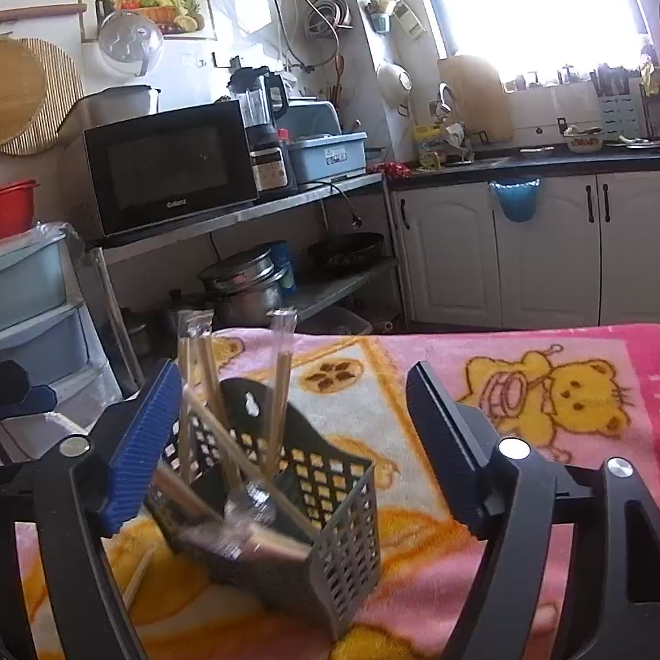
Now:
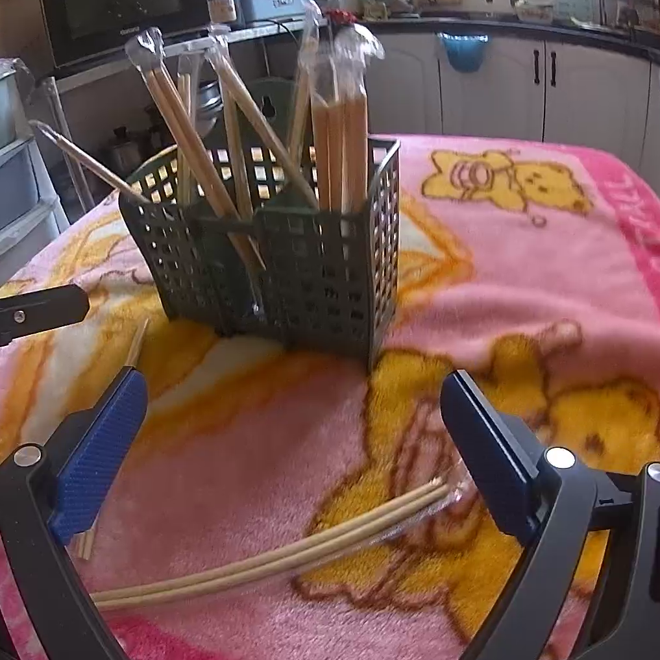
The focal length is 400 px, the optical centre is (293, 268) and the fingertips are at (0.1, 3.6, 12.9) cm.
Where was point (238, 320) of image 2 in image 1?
[227, 576]
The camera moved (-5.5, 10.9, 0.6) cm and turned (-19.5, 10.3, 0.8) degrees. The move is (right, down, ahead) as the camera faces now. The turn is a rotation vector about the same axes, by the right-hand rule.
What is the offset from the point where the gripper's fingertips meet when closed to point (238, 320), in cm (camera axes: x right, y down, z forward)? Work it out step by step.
In image 1: (227, 576)
Lens distortion: too large to triangulate
Depth ~ 27.9 cm
Right of the camera = (x - centre x) * depth / focal length = (238 - 293) * 27.9 / 400 = -3.8 cm
Down from the camera = (y - centre y) * depth / focal length = (320 - 268) * 27.9 / 400 = 3.6 cm
Offset = (right, down, depth) - fingertips = (-3.8, 3.6, 27.9) - (0.1, 3.6, 12.9) = (-3.9, 0.0, 15.0) cm
Between the fingers? no
